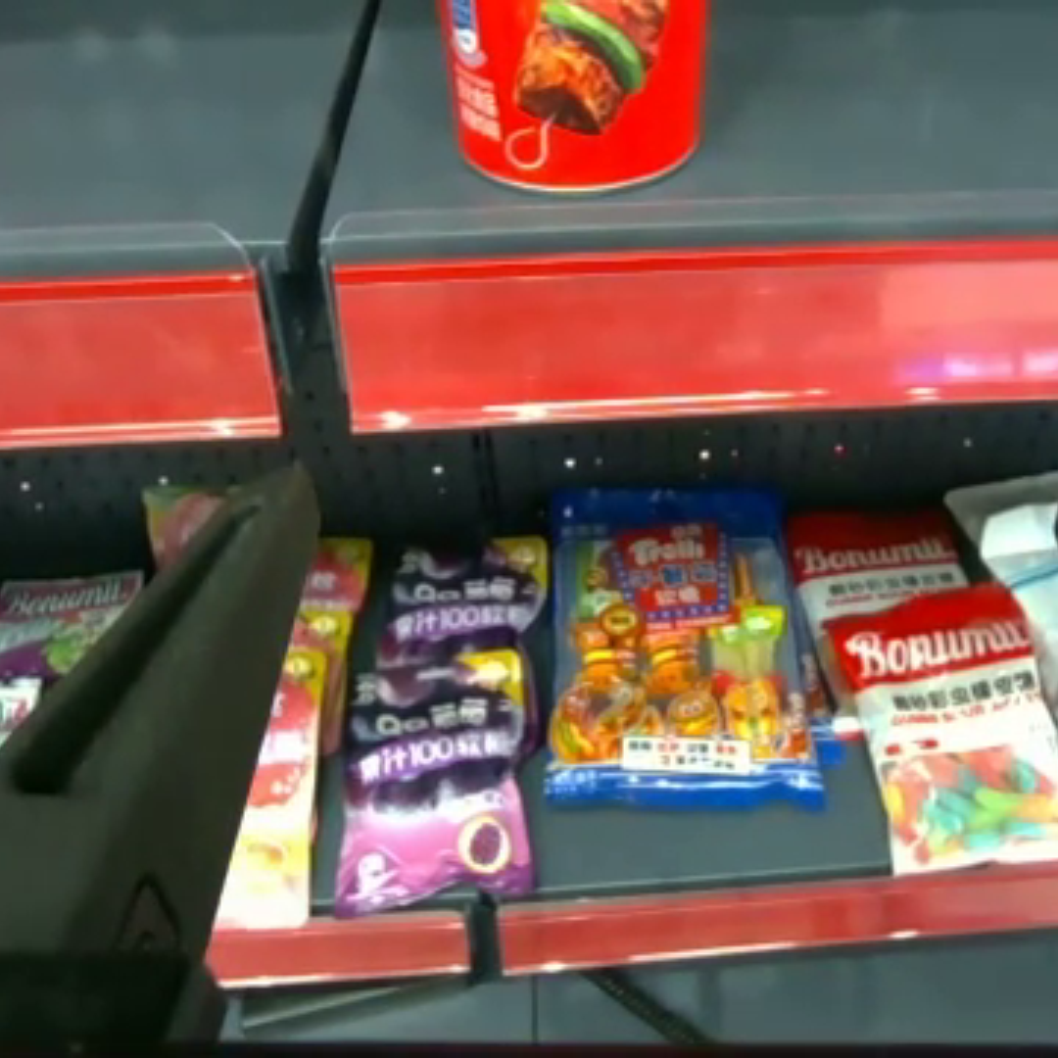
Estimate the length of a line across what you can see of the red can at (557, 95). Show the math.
True size ≈ 6.9 cm
Opposite edges: (454, 95), (700, 95)
Size in pixels = 700 - 454 = 246 px
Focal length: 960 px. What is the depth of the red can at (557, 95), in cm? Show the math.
Distance from the camera = focal length × true size / size in pixels = 960 × 6.9 / 246 = 26.9 cm
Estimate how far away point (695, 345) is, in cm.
27.6
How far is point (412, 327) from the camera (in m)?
0.264
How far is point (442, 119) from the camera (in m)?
0.294
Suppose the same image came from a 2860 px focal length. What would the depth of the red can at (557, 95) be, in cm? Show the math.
Distance from the camera = focal length × true size / size in pixels = 2860 × 6.9 / 246 = 80.2 cm
